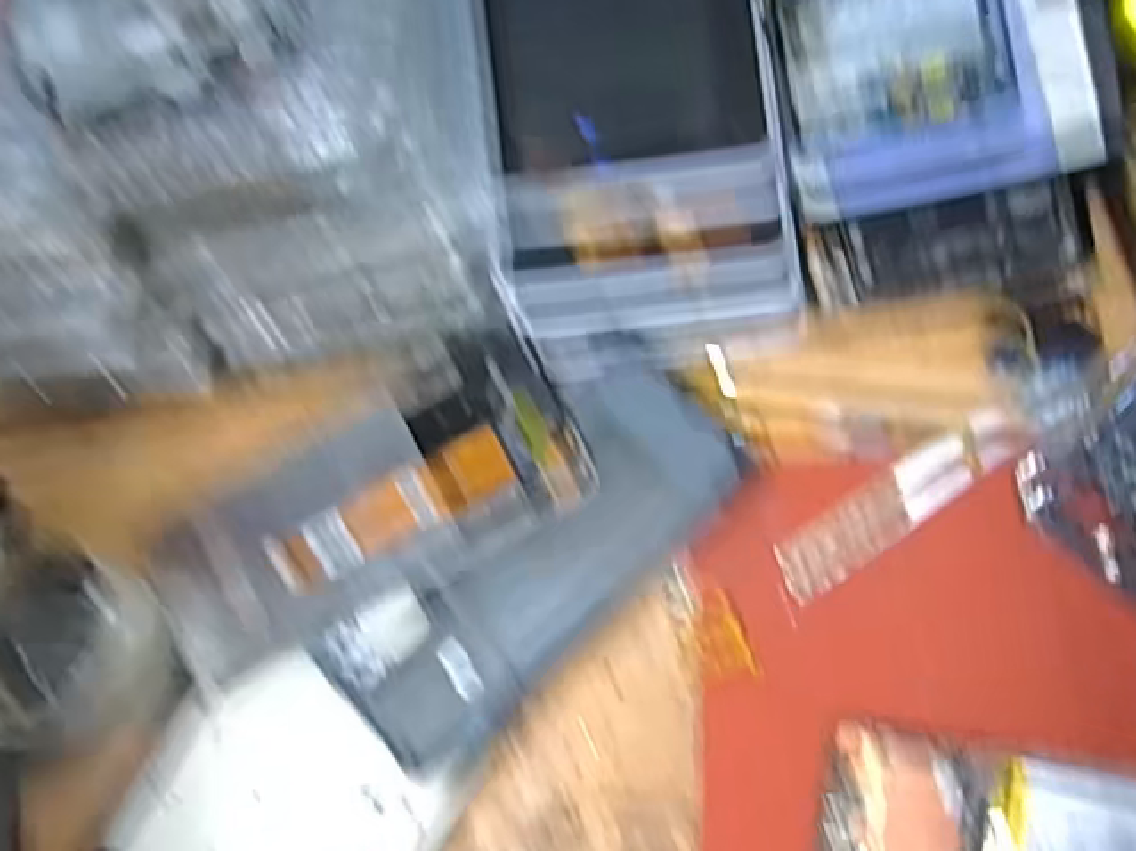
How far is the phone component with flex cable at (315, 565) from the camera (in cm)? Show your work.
Edge pixels: (165, 612), (499, 438)
Physical size ≈ 13.1 cm
Apparent size = √((499 - 165)² + (612 - 438)²) = 377 px
Focal length ≈ 1010 px
Distance = focal length × physical size / apparent size = 1010 × 13.1 / 377 = 35.1 cm
